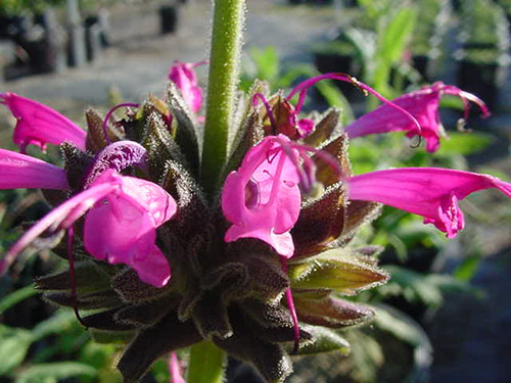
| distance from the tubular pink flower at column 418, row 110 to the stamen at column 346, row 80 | 2.4 centimeters |
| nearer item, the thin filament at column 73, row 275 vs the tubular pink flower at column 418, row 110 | the thin filament |
